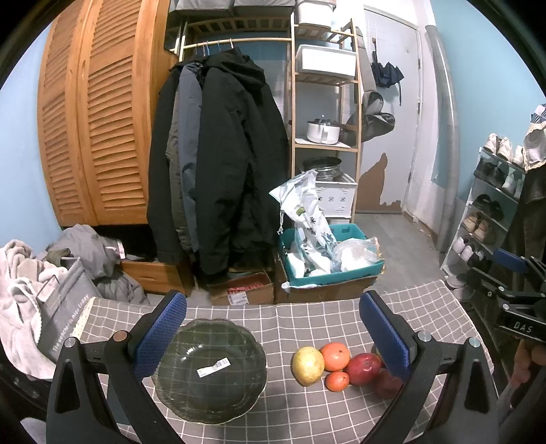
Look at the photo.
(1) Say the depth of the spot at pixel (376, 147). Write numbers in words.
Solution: one thousand five hundred eighteen millimetres
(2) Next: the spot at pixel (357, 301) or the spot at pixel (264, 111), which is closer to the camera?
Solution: the spot at pixel (357, 301)
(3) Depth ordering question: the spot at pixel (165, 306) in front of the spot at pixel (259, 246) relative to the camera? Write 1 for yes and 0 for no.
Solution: 1
